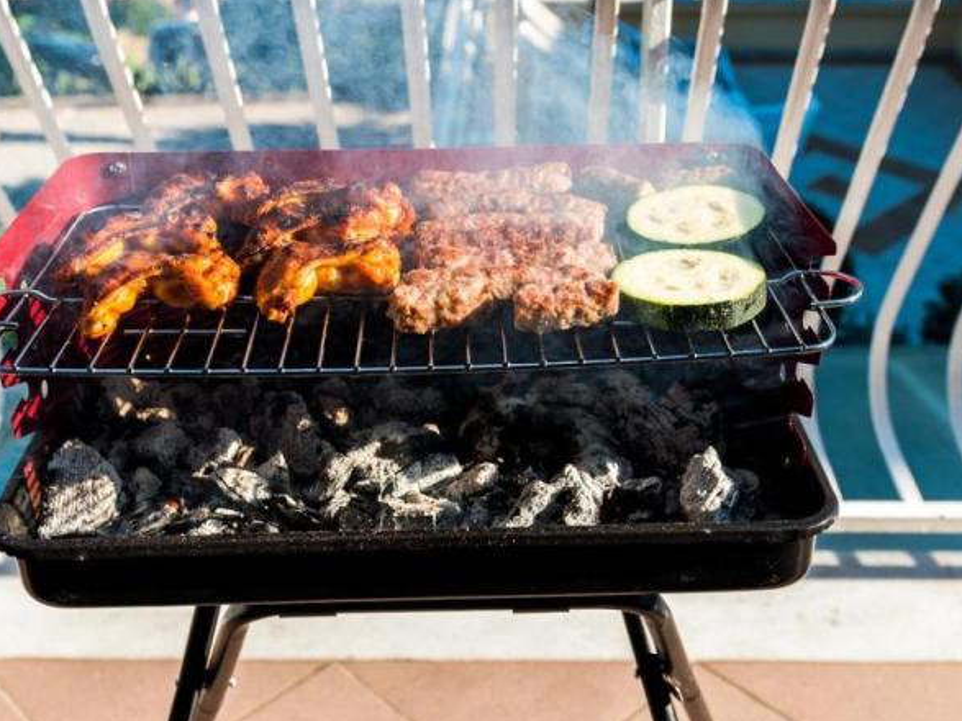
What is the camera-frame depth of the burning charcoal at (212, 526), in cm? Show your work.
Opposite edges: (186, 531), (234, 531)
Actual span across the line of sight ~ 2.3 cm
Span in the image = 234 - 186 = 48 px
Focal length ~ 1320 px
Depth = focal length * actual span / span in the image = 1320 * 2.3 / 48 = 63.2 cm
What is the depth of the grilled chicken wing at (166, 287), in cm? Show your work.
Opposite edges: (81, 307), (240, 268)
Actual span across the line of sight ~ 8.3 cm
Span in the image = sqrt((240 - 81)**2 + (307 - 268)**2) = 164 px
Depth = focal length * actual span / span in the image = 1320 * 8.3 / 164 = 66.8 cm
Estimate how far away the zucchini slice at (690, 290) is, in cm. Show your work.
Opposite edges: (612, 279), (768, 279)
Actual span across the line of sight ~ 7.7 cm
Span in the image = 768 - 612 = 156 px
Depth = focal length * actual span / span in the image = 1320 * 7.7 / 156 = 65.2 cm
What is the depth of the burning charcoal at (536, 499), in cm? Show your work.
Opposite edges: (560, 471), (521, 528)
Actual span across the line of sight ~ 3.5 cm
Span in the image = sqrt((560 - 521)**2 + (528 - 471)**2) = 69 px
Depth = focal length * actual span / span in the image = 1320 * 3.5 / 69 = 67.0 cm
